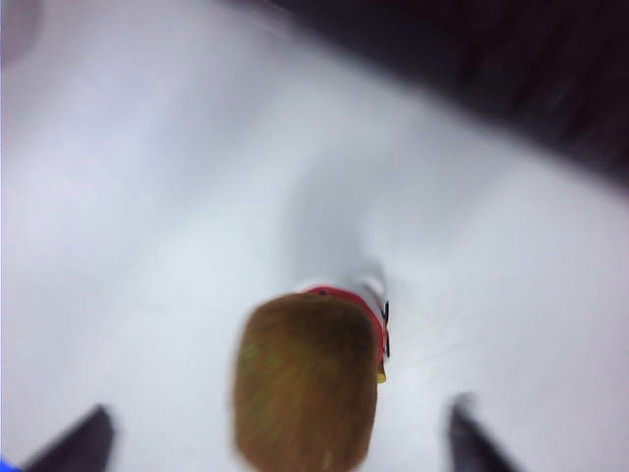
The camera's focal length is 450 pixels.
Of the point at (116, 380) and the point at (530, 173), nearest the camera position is the point at (530, 173).
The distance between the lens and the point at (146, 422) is 28.1 centimeters.
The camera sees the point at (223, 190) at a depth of 25.3 centimeters.
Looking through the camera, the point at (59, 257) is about 27.4 centimeters away.
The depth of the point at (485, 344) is 24.5 centimeters.
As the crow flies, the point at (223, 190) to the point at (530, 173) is 16.3 centimeters.
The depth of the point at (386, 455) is 26.2 centimeters.
